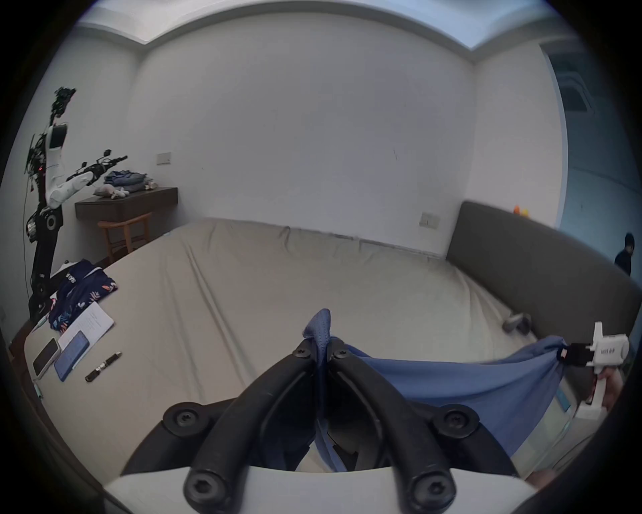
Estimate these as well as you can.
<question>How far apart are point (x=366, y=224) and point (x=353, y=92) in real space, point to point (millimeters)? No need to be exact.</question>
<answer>Straight line: 934 millimetres.</answer>
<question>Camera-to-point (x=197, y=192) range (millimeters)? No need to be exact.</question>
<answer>It's roughly 1195 millimetres from the lens.</answer>
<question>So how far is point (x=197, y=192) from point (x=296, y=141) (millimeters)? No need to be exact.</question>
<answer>Around 832 millimetres.</answer>
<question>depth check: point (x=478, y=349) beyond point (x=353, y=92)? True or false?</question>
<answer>false</answer>
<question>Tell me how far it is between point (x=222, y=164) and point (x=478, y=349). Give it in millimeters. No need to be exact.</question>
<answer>I'd say 1704 millimetres.</answer>
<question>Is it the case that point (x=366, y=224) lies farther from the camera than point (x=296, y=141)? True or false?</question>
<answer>true</answer>
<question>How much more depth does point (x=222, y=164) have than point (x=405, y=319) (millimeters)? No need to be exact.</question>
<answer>Point (x=222, y=164) is farther by 536 millimetres.</answer>
